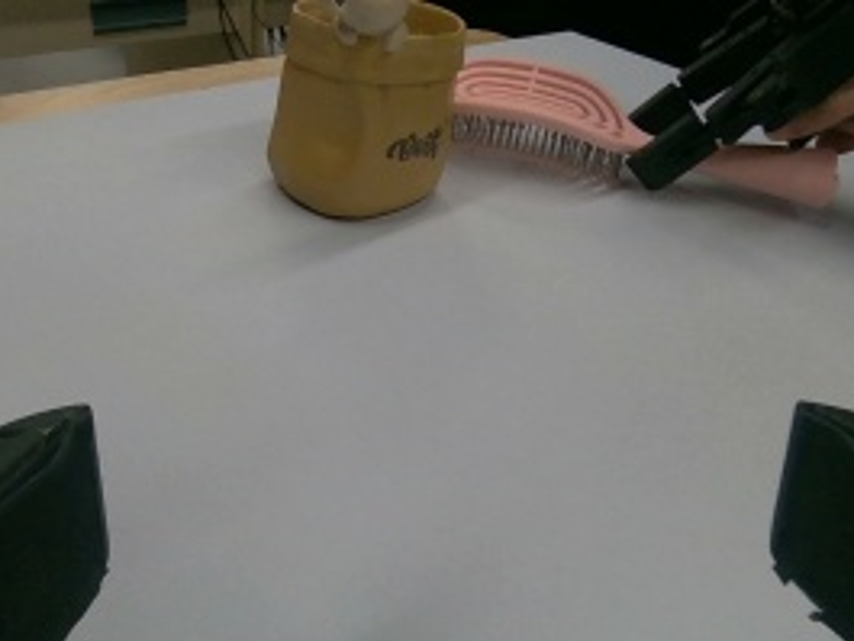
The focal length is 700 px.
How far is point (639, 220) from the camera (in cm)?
35.2
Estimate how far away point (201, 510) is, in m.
0.181
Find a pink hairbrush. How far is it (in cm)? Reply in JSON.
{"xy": [533, 111], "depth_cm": 36.0}
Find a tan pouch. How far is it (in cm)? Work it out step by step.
Location: (365, 98)
Edge pixels: (279, 95), (448, 120)
Span in the image = √((448 − 279)² + (120 − 95)²) = 171 px
Actual span ≈ 7.4 cm
Depth = focal length × actual span ÷ span in the image = 700 × 7.4 ÷ 171 = 30.3 cm
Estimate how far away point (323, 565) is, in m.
0.171
